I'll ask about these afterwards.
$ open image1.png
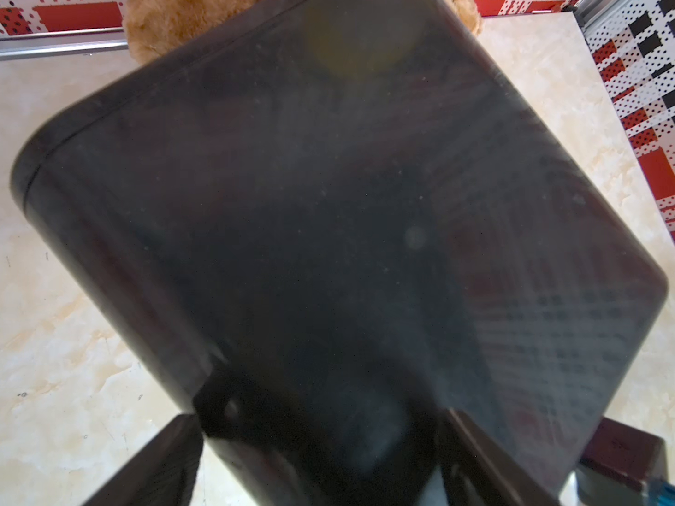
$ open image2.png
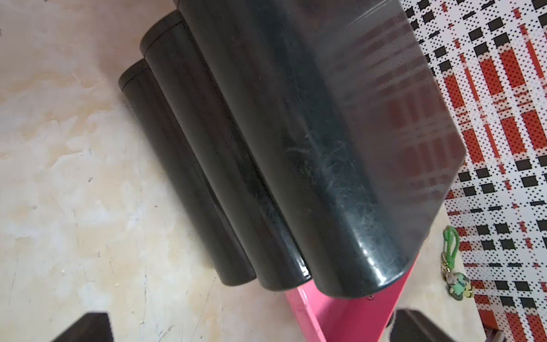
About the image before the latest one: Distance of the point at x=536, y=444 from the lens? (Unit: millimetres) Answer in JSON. {"result_mm": 109}
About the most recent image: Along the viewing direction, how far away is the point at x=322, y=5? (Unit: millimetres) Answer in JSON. {"result_mm": 172}
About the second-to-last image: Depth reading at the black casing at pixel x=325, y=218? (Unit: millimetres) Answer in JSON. {"result_mm": 107}
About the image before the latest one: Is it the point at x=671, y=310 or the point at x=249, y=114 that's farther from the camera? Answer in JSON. {"result": "point at x=671, y=310"}
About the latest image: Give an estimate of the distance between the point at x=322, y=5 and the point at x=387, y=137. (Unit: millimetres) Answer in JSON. {"result_mm": 81}
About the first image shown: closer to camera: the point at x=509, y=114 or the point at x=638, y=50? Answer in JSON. {"result": "point at x=509, y=114"}
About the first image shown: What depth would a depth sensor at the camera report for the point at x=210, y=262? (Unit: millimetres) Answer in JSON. {"result_mm": 91}
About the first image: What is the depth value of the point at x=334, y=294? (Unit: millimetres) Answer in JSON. {"result_mm": 101}
